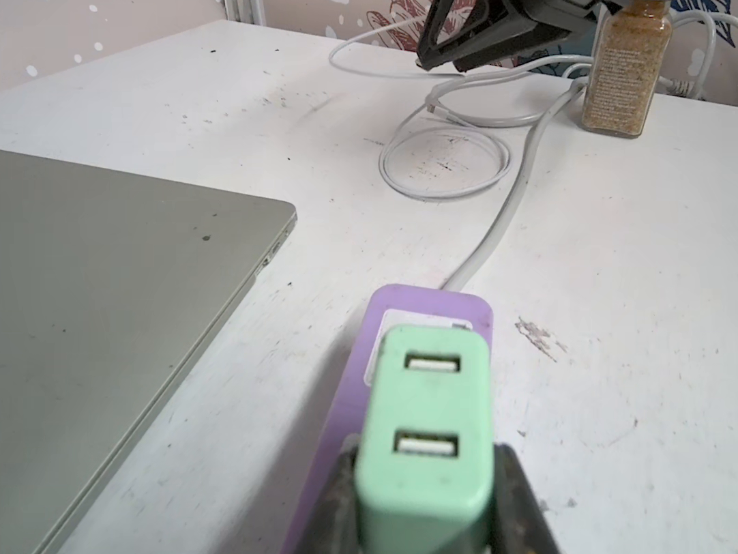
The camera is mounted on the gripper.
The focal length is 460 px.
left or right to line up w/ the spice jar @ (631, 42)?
right
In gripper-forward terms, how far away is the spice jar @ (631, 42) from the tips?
0.296 m
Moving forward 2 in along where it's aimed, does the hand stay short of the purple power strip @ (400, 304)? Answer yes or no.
yes
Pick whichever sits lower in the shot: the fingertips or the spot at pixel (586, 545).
the spot at pixel (586, 545)
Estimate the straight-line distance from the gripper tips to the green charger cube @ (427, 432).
0.013 m
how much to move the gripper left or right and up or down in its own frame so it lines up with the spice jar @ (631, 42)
right: 0.163 m, up: 0.037 m
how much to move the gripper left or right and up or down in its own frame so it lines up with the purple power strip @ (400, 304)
left: 0.005 m, down: 0.021 m
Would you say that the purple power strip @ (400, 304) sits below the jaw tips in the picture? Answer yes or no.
no
